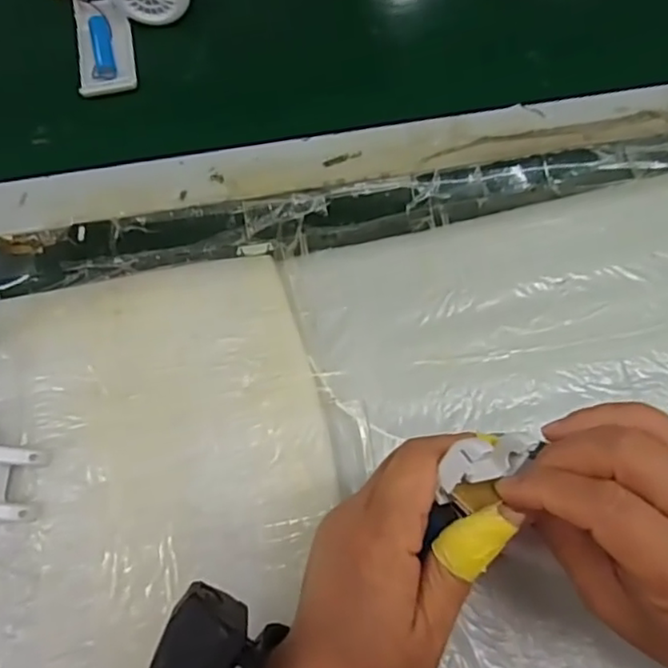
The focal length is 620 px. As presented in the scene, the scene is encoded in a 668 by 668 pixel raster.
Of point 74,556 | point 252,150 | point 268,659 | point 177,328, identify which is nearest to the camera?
point 268,659

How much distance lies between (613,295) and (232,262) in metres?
0.24

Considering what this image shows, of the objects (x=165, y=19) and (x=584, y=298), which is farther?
(x=165, y=19)

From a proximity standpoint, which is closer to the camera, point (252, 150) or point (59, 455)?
point (59, 455)

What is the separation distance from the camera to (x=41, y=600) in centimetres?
32.9

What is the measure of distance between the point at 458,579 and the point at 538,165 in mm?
289

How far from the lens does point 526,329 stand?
1.269 feet

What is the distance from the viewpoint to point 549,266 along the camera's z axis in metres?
0.40

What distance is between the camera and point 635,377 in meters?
0.38

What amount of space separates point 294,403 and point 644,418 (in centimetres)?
18.5

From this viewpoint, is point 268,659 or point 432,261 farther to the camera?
point 432,261

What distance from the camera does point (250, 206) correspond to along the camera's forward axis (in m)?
0.41

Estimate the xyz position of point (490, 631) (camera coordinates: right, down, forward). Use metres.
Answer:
(0.082, 0.157, 0.331)

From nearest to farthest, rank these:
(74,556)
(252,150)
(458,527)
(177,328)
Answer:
(458,527), (74,556), (177,328), (252,150)

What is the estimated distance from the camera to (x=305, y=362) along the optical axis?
375 mm

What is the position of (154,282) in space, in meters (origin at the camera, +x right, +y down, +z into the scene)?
(-0.113, -0.032, 0.389)

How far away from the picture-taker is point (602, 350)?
38.0 centimetres

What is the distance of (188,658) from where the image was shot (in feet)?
0.77

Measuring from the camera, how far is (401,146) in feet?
1.41

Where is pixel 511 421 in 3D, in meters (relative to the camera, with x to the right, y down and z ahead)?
(0.105, 0.051, 0.369)

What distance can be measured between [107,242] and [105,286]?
3.7 cm

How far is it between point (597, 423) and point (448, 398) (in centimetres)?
11.4

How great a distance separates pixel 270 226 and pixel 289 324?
0.07 meters
